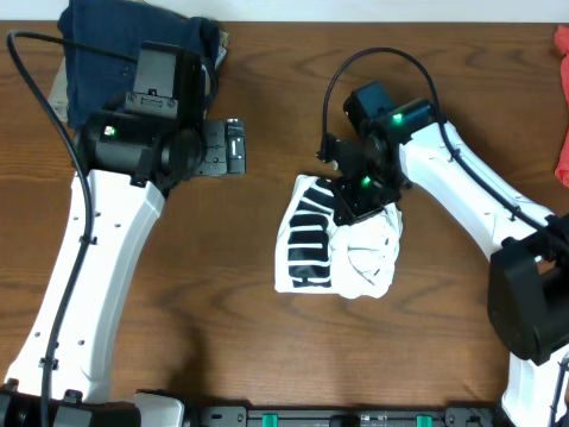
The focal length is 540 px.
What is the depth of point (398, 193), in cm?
80.0
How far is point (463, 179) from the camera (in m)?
0.544
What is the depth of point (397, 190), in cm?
80.2
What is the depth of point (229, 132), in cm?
65.9
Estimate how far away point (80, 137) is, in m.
0.468
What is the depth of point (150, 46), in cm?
50.3
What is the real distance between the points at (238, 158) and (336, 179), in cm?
16.3
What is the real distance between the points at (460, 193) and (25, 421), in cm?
43.3
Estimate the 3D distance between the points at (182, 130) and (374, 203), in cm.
31.3
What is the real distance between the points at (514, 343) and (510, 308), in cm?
4.9
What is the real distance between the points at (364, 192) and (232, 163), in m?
0.193
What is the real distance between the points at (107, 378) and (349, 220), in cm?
41.0
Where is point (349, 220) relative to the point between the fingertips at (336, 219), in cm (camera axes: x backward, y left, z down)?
9.8, -1.4, 0.0
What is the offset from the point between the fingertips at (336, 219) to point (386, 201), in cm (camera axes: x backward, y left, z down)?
7.3, -6.9, -2.7
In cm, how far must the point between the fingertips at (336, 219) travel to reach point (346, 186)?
10.4
